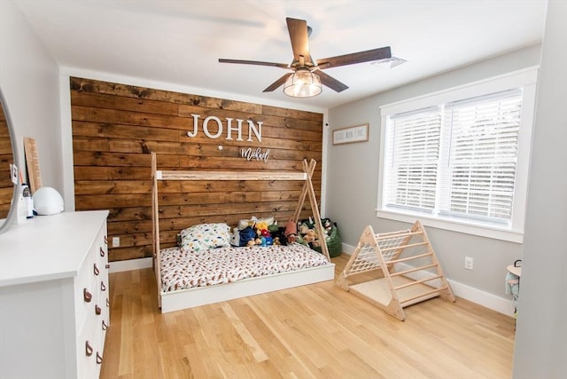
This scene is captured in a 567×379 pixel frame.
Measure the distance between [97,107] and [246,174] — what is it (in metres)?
1.74

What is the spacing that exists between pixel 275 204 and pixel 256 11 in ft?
8.75

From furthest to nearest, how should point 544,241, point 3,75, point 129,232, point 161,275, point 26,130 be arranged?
point 129,232
point 161,275
point 26,130
point 3,75
point 544,241

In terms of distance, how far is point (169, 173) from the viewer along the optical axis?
8.59ft

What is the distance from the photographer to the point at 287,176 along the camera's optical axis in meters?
3.17

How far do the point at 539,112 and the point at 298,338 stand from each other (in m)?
1.89

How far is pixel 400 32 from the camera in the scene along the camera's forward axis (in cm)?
199

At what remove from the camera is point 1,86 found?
145cm

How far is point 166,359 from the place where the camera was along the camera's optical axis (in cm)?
175

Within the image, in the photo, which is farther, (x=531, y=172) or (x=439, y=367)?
(x=439, y=367)

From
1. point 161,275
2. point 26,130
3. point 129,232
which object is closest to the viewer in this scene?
point 26,130

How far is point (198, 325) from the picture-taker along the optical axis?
213 cm

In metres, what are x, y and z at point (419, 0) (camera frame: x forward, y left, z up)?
(1.63, -0.81, 1.12)

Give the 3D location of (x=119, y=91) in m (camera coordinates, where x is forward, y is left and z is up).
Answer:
(3.00, 1.81, 1.07)

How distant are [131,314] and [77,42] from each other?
2262 mm

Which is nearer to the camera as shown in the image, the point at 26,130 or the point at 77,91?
the point at 26,130

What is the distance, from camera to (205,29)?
6.55 feet

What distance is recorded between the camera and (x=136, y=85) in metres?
3.08

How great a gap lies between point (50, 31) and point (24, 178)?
1.17 metres

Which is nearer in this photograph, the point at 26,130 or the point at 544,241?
the point at 544,241

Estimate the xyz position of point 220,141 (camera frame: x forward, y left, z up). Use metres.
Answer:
(3.57, 0.83, 0.62)

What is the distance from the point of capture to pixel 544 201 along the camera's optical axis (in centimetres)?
73

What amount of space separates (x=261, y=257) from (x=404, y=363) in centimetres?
165
